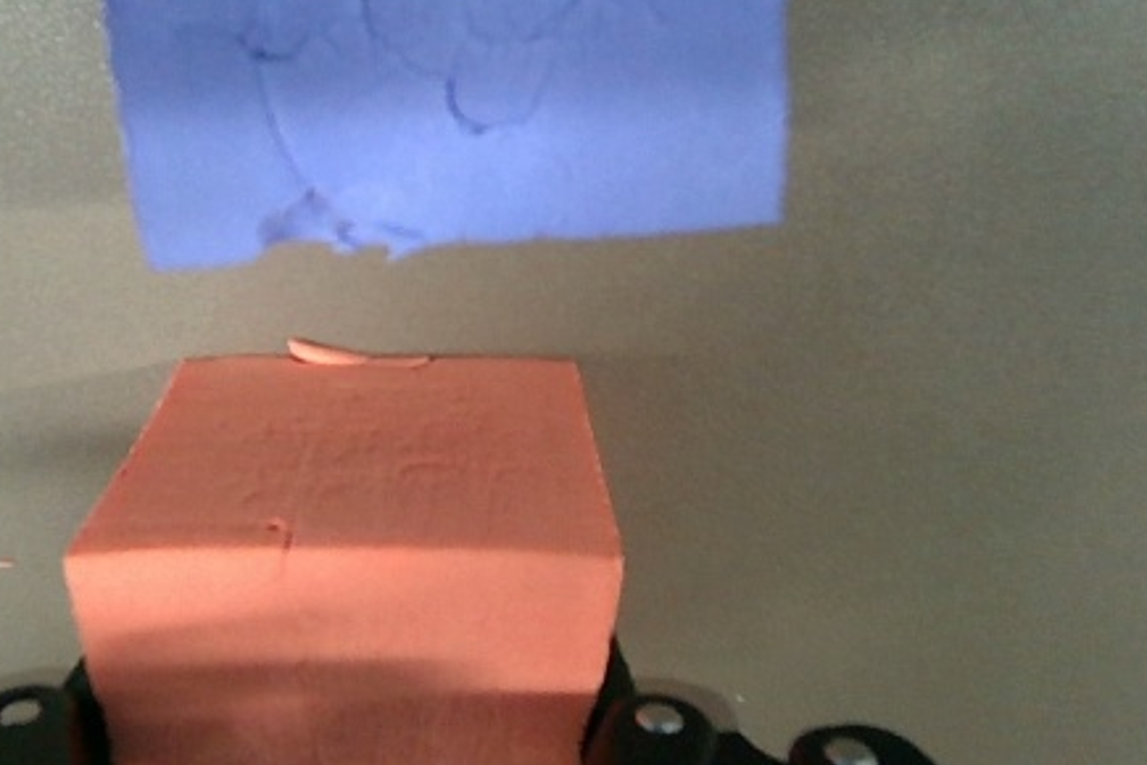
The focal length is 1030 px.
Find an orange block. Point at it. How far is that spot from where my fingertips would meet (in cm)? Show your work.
Where the fingertips would meet: pixel (368, 659), depth ≈ 16.4 cm
Orange block: pixel (346, 576), depth ≈ 11.3 cm
Ahead = object depth - fingertip depth = 11.3 - 16.4 = -5.1 cm
Right of the fingertips ≈ 0.1 cm
Down from the fingertips ≈ -2.9 cm
Total distance = √(ahead² + right² + down²) = √((-5.1)² + 0.1² + (-2.9)²) = 5.9 cm
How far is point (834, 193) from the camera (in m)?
0.16
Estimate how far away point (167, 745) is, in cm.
12.0
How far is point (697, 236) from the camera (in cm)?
15.8
